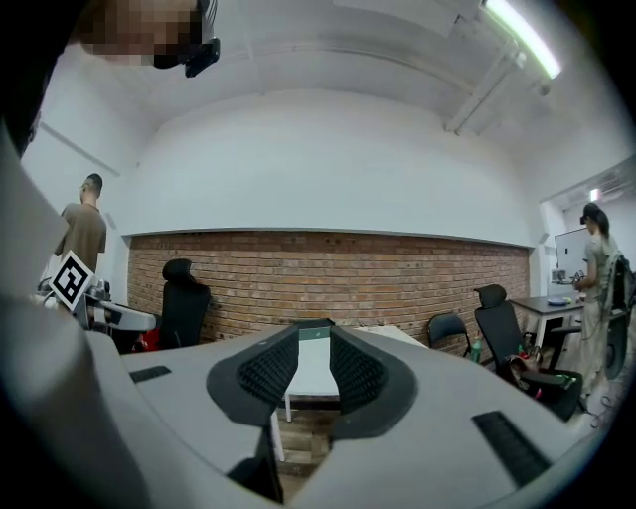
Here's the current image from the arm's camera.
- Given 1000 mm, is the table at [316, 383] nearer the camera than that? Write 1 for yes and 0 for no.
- 1
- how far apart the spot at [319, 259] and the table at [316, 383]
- 789 mm
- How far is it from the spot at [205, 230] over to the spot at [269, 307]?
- 815 mm
